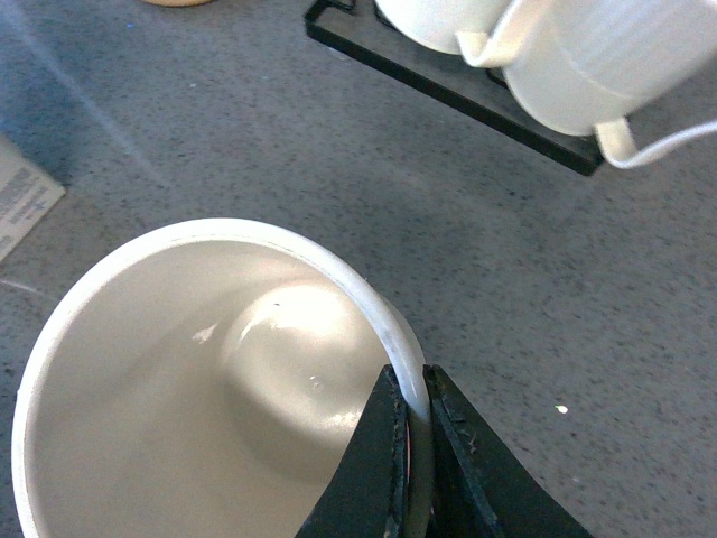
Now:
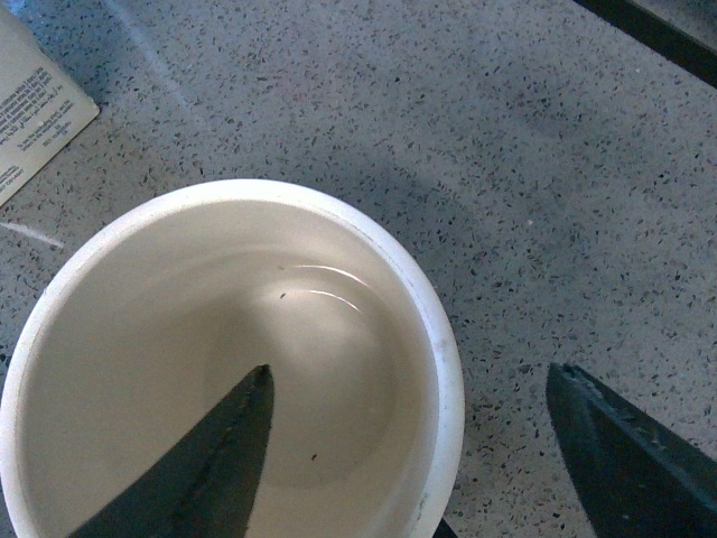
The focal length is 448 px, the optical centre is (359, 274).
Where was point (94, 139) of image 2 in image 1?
[63, 210]
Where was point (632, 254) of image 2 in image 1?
[443, 246]
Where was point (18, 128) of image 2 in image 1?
[9, 209]
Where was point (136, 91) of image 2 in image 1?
[91, 173]
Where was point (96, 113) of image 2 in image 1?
[64, 192]
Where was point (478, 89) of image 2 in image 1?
[333, 146]
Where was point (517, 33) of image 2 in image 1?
[358, 104]
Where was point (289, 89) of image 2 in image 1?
[201, 160]
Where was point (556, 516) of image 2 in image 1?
hidden
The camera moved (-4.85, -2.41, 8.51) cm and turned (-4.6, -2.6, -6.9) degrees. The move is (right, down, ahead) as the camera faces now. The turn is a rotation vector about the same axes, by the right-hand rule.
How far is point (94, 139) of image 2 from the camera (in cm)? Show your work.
Match in image 1: (63, 210)
Lens distortion: small
Without the rotation = (63, 210) rotated by (4.6, 2.6, 6.9) degrees = (98, 141)
Parallax in x = 98 − 94 = 4 px, too small to triangulate
Depth by eye ≈ 20.9 cm
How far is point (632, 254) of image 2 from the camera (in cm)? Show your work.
Match in image 1: (443, 246)
Lens distortion: small
Without the rotation = (443, 246) rotated by (4.6, 2.6, 6.9) degrees = (470, 221)
Parallax in x = 470 − 632 = -162 px
Pixels from centre = 470 − 359 = 111 px
Depth = (focal length × move right − pixels from centre × move ahead) ÷ parallax = (448 × (-4.85) − 111 × 8.51) ÷ (-162) = (-2172.8 − 944.61) ÷ (-162) = -3117.41 ÷ (-162) = 19.2 cm
